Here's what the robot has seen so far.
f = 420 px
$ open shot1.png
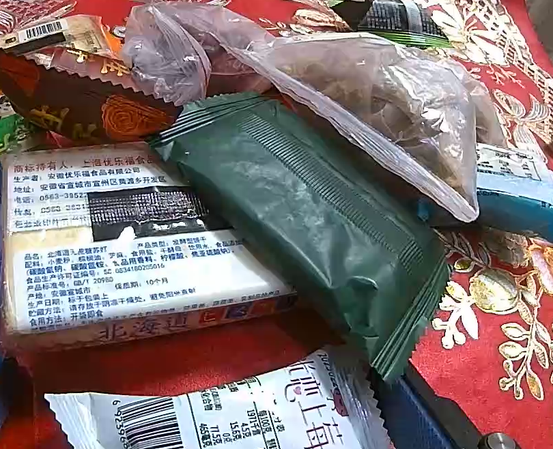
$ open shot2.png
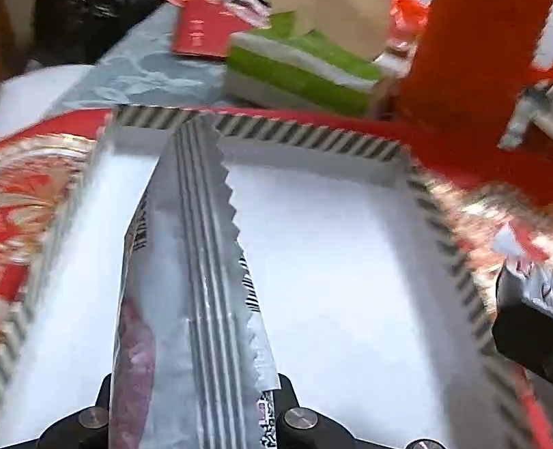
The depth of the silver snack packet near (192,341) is 0.070 metres.
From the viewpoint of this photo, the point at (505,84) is 0.357 metres away.
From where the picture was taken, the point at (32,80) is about 0.661 metres away.
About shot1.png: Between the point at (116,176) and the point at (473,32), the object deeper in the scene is the point at (473,32).
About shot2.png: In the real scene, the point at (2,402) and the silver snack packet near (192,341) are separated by 0.114 metres, point to point.
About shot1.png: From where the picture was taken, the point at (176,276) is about 0.102 metres away.
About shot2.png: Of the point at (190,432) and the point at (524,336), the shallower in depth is the point at (190,432).
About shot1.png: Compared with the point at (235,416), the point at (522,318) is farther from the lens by 0.059 metres.
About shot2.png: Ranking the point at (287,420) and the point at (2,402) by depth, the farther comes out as the point at (2,402).
